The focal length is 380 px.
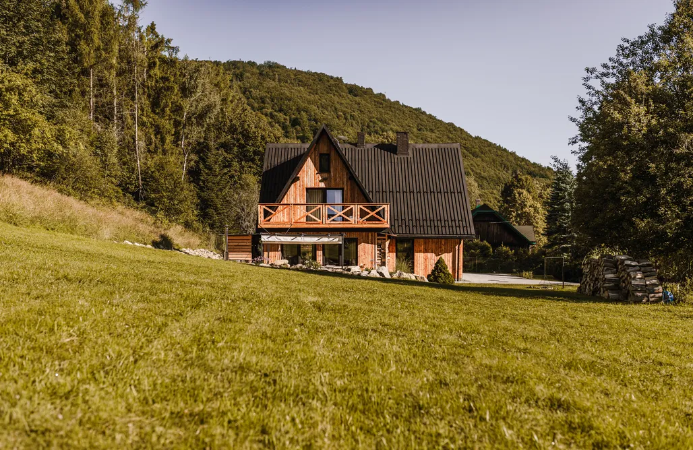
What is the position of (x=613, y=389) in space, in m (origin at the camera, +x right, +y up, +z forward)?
(3.29, -2.03, 4.67)

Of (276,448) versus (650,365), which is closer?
(276,448)

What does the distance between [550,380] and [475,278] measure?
26.1 m

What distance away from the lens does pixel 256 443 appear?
10.0 feet

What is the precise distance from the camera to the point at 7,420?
285 centimetres

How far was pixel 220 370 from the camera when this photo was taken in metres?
4.13

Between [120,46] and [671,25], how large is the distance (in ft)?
152

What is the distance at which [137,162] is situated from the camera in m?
38.2

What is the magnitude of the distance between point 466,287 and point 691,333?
1008 centimetres

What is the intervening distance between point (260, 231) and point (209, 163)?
22.8 metres

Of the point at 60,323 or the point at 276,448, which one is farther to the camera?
the point at 60,323

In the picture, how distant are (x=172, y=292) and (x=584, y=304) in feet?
43.2

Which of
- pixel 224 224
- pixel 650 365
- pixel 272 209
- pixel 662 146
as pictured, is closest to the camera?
pixel 650 365

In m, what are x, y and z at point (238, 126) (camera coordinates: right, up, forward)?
(-15.26, 13.93, 53.31)

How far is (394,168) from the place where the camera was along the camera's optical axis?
28.8m

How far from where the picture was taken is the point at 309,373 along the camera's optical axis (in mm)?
4340

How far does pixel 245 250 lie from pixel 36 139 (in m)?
13.6

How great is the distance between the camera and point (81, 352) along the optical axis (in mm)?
4078

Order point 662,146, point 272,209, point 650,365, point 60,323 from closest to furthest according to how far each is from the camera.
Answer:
point 60,323 → point 650,365 → point 662,146 → point 272,209

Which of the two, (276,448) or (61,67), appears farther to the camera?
(61,67)

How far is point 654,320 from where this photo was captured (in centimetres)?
1017

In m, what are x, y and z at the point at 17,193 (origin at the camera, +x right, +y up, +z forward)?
(-15.96, 1.56, 18.36)

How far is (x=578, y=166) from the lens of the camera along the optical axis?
91.5ft
